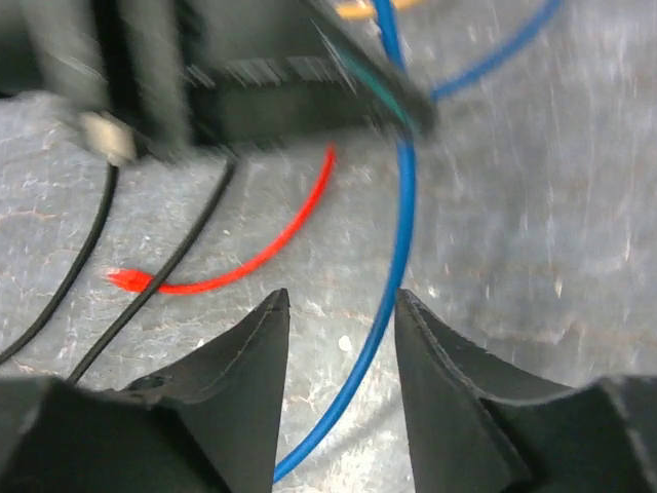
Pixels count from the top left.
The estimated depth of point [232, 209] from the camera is 29.9 cm.
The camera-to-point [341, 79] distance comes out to 13.6 cm.
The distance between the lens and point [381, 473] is 21.6 cm.
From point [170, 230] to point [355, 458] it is 19.7 cm.
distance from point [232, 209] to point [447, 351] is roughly 23.2 cm
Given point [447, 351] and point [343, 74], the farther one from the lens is point [343, 74].
